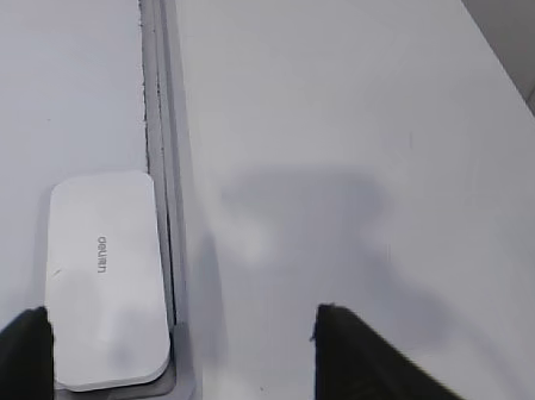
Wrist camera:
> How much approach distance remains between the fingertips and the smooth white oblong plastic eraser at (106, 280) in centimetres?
16.5 cm
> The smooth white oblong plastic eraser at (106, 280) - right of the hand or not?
No
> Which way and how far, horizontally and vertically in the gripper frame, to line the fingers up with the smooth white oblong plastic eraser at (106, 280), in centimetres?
3.6 cm left, 8.0 cm down
